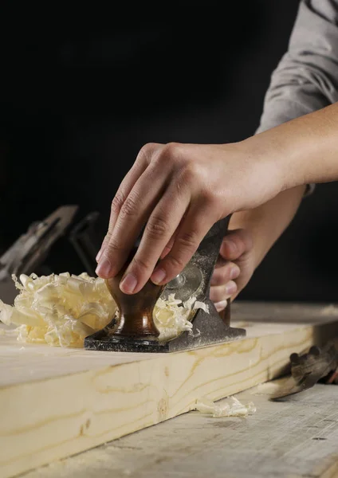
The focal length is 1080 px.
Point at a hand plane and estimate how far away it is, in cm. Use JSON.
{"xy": [143, 303], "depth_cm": 98.1}
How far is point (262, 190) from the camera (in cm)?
100.1
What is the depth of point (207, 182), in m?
0.951
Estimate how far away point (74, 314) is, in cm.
103.6
